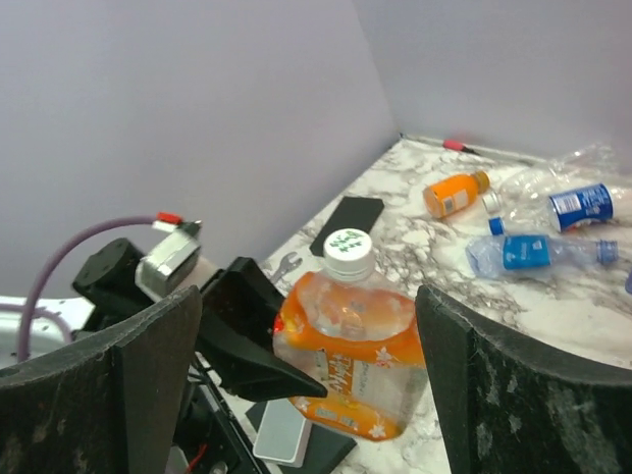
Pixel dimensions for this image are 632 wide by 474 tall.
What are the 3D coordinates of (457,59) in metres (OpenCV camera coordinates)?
(0.274, -0.344, 0.770)

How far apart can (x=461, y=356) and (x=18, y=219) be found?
0.762 meters

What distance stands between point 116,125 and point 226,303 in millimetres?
509

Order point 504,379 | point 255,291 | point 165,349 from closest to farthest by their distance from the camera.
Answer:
point 504,379 → point 165,349 → point 255,291

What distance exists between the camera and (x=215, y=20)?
2.373ft

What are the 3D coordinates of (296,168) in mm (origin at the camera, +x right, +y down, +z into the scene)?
(-45, -157, 926)

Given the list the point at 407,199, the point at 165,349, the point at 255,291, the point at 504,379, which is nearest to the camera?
the point at 504,379

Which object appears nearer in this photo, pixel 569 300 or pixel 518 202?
pixel 569 300

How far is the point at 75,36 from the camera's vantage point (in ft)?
2.015

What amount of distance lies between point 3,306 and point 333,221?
0.580 metres

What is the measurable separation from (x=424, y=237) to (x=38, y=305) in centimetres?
60.6

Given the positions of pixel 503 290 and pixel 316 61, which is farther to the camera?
pixel 316 61

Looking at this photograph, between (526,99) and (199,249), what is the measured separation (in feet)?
2.193

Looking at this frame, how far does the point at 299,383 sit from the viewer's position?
31.0 centimetres

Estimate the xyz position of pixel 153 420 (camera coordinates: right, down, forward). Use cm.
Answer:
(-4.4, 5.0, 10.8)

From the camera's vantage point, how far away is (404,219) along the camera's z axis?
0.811 metres

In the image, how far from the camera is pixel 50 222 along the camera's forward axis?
681 millimetres

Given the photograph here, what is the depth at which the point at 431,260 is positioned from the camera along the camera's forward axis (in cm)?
70.8

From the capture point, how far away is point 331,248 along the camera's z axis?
23.4 cm

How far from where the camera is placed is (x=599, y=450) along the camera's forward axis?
5.4 cm

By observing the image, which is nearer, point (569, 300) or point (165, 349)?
point (165, 349)

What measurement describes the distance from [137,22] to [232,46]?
0.556 feet

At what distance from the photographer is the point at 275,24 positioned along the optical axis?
0.789m
